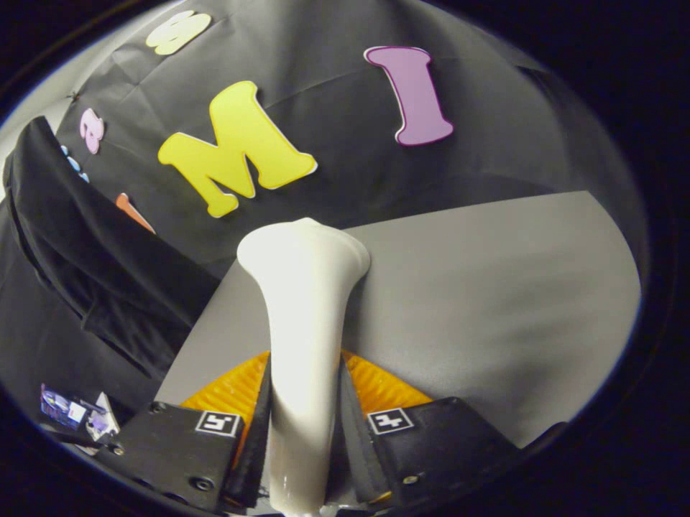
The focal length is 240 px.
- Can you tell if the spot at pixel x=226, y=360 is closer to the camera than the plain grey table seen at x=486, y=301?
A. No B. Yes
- A
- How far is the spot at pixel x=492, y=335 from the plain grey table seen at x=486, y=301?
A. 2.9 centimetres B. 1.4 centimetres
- A
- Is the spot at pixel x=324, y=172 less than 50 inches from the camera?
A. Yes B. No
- A
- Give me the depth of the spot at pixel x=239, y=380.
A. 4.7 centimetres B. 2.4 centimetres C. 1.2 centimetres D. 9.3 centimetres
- D
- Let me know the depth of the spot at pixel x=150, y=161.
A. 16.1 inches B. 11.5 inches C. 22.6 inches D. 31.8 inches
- A
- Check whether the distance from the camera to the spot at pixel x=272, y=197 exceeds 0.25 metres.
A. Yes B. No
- A
